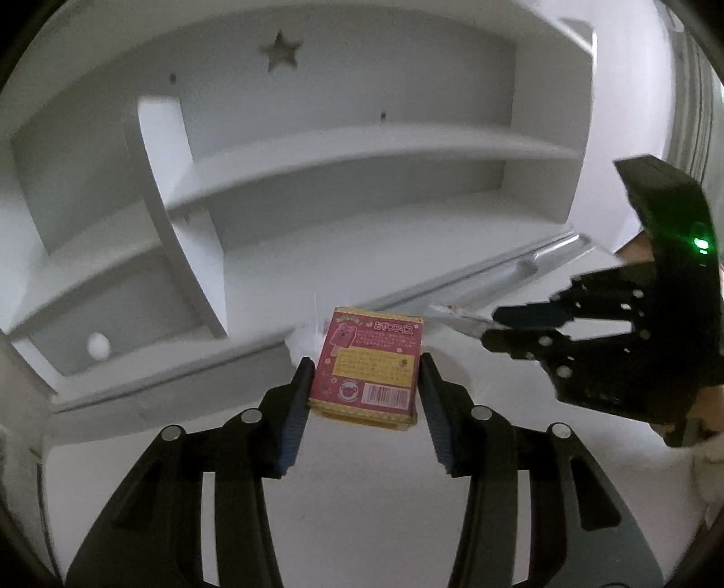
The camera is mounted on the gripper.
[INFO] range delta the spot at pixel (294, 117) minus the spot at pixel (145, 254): 8.8 centimetres.
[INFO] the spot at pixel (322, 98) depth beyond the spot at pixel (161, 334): 4.4 centimetres.
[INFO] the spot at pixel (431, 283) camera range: 24.1 centimetres.
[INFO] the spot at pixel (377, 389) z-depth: 10.6 centimetres.
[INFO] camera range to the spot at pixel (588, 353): 9.4 centimetres.
